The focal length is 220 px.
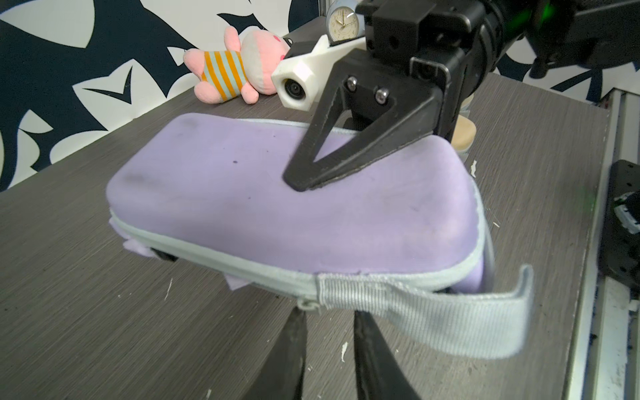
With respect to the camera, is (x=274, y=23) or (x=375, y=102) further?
(x=274, y=23)

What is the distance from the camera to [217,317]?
24.5 cm

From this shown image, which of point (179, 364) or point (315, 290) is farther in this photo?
point (179, 364)

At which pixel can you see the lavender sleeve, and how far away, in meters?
[243,194], 0.112 meters

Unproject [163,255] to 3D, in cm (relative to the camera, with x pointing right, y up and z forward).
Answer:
(-9.2, -3.3, 12.7)

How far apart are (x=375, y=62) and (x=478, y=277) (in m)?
0.114

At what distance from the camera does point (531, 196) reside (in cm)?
32.1

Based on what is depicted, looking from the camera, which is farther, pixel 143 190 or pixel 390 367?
pixel 143 190

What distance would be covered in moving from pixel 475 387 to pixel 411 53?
0.276 metres

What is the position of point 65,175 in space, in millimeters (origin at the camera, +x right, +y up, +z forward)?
(-426, 25, 365)

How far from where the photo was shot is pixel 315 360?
0.733 ft

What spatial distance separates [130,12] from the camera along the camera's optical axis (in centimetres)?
39.7

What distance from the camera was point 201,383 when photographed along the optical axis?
0.216 metres

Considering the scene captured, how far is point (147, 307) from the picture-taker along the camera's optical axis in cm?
25.2

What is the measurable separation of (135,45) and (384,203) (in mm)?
566

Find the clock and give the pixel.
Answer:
(340,25)

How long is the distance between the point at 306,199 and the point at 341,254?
0.099ft

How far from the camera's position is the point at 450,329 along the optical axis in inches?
2.92

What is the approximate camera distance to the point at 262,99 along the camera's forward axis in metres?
0.459
